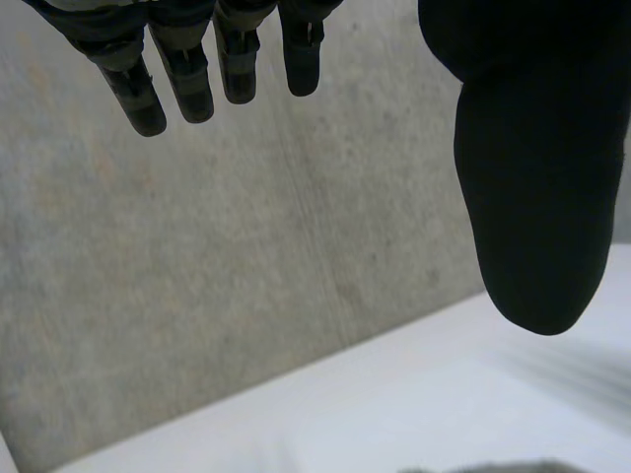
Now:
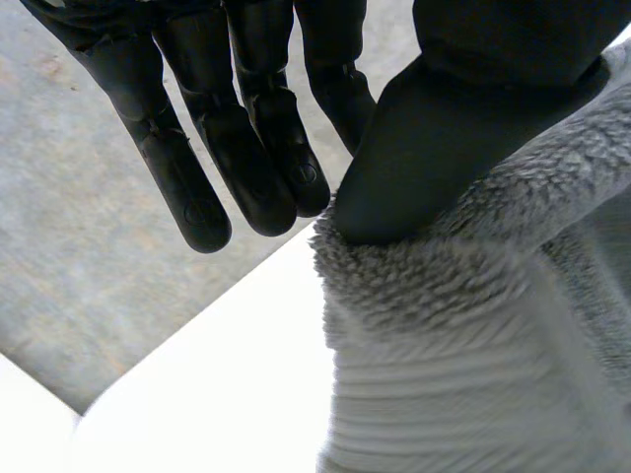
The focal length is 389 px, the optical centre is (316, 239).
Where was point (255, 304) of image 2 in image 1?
[231, 437]
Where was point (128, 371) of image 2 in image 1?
[89, 453]
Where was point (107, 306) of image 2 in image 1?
[99, 385]
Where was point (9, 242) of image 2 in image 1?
[43, 303]
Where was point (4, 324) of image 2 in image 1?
[3, 373]
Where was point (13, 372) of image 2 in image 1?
out of view
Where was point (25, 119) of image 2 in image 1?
[104, 209]
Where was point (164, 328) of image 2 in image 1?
[139, 422]
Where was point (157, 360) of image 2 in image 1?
[120, 455]
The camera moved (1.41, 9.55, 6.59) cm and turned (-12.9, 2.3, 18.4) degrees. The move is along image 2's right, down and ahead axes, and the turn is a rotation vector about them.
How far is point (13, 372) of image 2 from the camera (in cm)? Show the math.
Match in image 1: out of view, so can't triangulate
Depth by eye: about 54.4 cm
